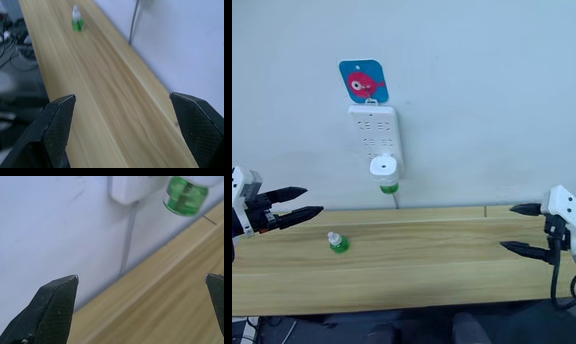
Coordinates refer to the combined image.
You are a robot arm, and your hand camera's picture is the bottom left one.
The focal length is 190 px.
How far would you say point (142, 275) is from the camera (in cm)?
39.9

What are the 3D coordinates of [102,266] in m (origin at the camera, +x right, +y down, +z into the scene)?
(-0.015, 0.010, 0.307)

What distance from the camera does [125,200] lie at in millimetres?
214

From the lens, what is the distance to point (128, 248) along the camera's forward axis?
32.7 cm

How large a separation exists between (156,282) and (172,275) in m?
0.04

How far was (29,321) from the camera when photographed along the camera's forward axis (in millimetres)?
64

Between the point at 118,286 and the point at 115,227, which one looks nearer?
the point at 115,227

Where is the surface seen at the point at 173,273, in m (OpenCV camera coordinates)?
(0.135, 0.030, 0.403)

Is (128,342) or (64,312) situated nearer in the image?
(64,312)

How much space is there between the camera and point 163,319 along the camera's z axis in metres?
0.34

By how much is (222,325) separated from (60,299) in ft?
0.24

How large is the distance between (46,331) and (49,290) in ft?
0.06

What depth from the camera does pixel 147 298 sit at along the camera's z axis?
1.202 feet

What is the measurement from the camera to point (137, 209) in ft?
0.89

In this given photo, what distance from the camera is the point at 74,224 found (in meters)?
0.21

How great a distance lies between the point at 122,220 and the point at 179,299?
0.676ft

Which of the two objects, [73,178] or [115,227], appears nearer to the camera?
[73,178]
